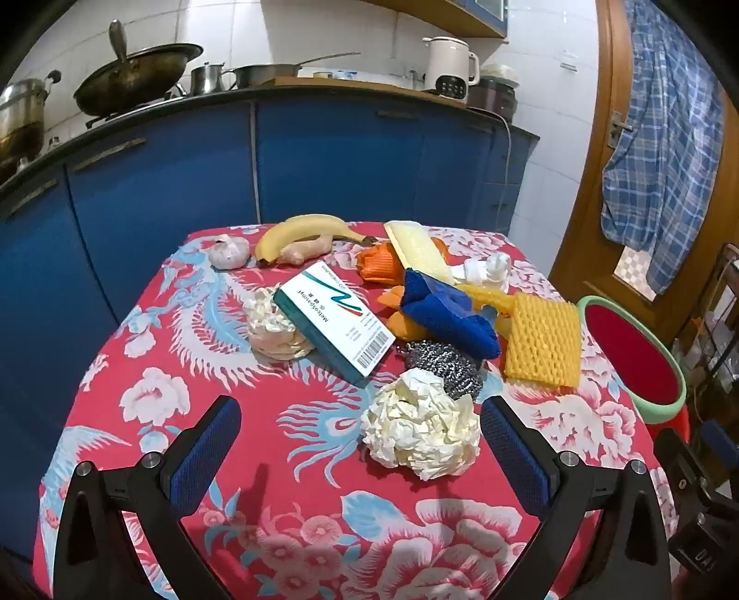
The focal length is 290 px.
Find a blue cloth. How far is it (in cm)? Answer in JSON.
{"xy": [448, 316], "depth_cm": 20.0}
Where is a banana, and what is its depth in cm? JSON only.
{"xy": [305, 231], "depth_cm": 37.6}
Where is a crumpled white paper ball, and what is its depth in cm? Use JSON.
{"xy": [420, 427], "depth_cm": 14.2}
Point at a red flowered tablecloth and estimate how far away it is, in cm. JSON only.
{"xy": [296, 531], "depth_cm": 12.6}
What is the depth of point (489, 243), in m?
0.439
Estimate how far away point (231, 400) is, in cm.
10.0
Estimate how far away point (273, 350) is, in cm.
21.3
